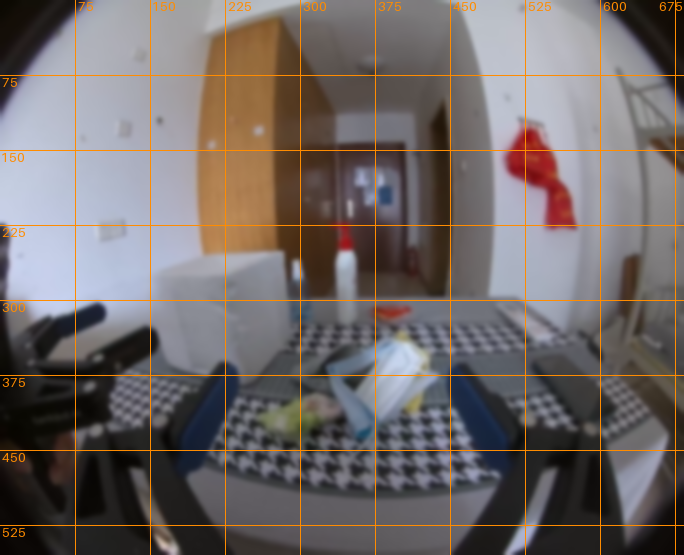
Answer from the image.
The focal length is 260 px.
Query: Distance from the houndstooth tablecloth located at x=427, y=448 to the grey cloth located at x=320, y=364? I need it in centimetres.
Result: I'd say 15.7 centimetres.
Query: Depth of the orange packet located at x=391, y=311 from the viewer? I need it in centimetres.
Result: Estimated at 52.4 centimetres.
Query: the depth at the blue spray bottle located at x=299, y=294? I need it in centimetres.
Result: Looks like 54.6 centimetres.
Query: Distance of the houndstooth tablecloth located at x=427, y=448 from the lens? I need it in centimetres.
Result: Close to 22.1 centimetres.
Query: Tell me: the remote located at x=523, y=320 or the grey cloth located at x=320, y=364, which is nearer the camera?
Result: The grey cloth is in front.
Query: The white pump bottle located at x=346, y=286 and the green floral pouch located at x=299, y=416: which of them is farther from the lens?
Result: The white pump bottle.
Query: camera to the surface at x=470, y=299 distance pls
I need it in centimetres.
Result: It's roughly 62.2 centimetres from the lens.
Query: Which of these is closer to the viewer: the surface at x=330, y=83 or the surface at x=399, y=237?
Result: The surface at x=330, y=83 is nearer the lens.
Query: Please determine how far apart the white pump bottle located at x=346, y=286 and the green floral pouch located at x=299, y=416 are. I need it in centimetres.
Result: roughly 29.8 centimetres
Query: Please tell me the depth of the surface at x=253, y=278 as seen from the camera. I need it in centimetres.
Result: I'd say 33.8 centimetres.
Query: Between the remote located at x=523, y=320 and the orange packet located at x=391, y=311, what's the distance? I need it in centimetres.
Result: roughly 28.4 centimetres
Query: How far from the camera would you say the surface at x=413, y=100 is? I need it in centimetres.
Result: It's roughly 274.9 centimetres from the lens.
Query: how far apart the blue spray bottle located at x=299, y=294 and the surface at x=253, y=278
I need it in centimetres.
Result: Just about 21.2 centimetres.
